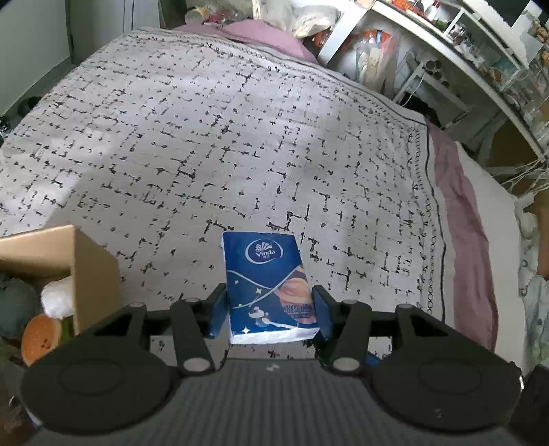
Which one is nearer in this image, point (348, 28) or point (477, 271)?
point (477, 271)

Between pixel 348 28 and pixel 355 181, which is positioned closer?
pixel 355 181

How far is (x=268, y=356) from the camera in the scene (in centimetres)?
21.4

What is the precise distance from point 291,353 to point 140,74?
1.545 ft

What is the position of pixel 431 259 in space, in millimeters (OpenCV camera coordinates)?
(238, 47, 326)

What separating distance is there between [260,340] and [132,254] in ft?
0.57

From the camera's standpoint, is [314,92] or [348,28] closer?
[314,92]

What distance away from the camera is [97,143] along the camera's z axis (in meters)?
0.27

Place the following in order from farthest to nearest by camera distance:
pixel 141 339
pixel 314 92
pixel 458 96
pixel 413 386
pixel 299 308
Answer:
1. pixel 458 96
2. pixel 314 92
3. pixel 299 308
4. pixel 141 339
5. pixel 413 386

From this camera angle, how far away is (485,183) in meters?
0.52

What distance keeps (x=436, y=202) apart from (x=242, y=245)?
40.7 cm

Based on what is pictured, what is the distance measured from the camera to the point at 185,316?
0.08 meters

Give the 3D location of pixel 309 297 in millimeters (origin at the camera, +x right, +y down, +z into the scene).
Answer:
(20, 37, 131)

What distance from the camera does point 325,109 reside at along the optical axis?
405 millimetres

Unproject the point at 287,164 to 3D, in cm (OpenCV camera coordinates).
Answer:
(1.9, -8.1, 31.6)

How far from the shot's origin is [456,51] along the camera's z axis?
42.1cm

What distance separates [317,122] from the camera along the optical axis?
0.38m

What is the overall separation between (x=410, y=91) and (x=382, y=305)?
3.385ft

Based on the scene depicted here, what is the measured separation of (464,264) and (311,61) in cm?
57.3

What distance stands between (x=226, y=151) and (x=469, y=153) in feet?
3.69

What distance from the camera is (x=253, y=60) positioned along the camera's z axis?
431mm

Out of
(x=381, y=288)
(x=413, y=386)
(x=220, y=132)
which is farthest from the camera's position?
(x=220, y=132)

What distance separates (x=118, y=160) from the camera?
0.874 ft
